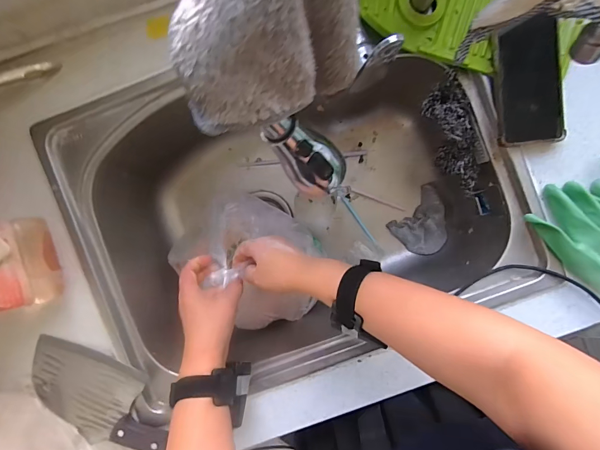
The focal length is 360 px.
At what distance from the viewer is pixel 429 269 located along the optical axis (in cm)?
57.1

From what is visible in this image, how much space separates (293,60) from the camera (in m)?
0.16

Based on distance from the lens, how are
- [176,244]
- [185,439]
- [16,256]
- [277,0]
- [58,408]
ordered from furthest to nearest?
[176,244]
[58,408]
[16,256]
[185,439]
[277,0]

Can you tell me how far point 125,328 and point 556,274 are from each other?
21.94 inches

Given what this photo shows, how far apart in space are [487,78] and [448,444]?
0.41 m

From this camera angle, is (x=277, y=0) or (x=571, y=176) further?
(x=571, y=176)

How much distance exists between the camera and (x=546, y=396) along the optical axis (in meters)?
0.21

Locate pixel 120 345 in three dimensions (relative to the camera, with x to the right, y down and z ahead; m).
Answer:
(-0.235, 0.159, 0.469)

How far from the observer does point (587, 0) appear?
0.22 meters

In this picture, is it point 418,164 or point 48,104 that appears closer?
point 48,104

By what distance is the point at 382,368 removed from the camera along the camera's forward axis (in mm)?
462

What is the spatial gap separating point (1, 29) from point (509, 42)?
59.3 cm

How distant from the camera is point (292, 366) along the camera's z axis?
0.47 meters

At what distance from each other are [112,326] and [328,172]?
0.37 meters

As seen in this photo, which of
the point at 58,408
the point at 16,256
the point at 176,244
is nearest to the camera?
the point at 16,256

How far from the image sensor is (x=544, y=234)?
0.45 meters

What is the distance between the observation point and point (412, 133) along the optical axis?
2.039 feet

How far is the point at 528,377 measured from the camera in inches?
8.97

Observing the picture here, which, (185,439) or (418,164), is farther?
(418,164)

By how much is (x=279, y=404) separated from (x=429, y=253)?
34.7 cm

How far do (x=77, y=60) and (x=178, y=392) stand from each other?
422mm

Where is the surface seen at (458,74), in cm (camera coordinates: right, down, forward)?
(20.3, -19.3, 45.9)

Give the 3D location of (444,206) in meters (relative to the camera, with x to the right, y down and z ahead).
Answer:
(0.248, -0.031, 0.614)
